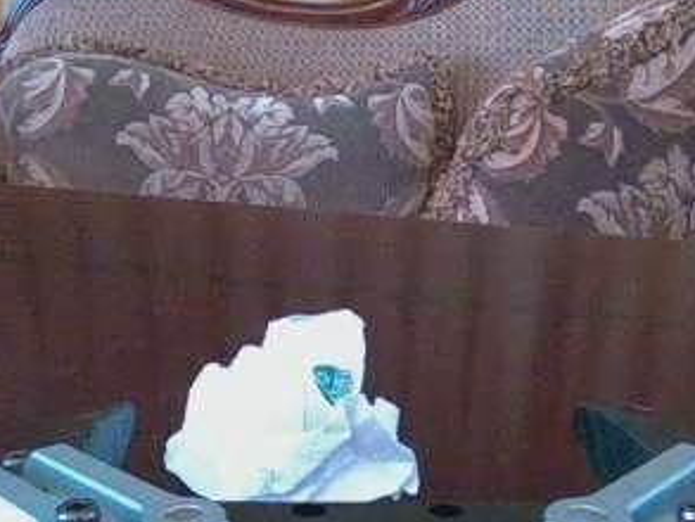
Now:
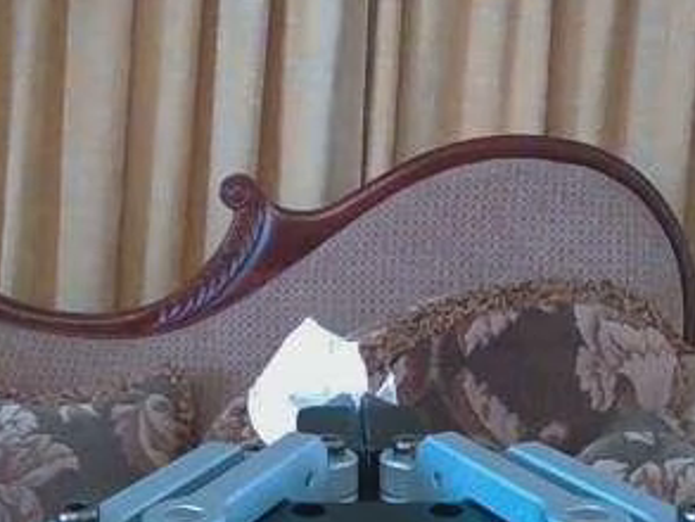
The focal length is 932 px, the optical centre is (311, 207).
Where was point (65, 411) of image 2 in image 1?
[320, 102]
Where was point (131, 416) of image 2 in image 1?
[388, 106]
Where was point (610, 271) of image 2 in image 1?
out of view
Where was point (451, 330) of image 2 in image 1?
out of view
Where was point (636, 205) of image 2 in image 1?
out of view
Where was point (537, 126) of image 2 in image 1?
out of view
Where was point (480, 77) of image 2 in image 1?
out of view
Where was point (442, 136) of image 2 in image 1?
out of view
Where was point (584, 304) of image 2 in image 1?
out of view
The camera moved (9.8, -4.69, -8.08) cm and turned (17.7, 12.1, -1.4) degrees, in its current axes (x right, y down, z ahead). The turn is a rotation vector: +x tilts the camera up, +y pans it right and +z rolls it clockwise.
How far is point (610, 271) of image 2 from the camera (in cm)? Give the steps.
In image 1: out of view, so can't triangulate
Depth ≈ 154.2 cm
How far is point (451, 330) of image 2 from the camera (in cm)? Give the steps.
In image 1: out of view, so can't triangulate
Depth ≈ 134.5 cm
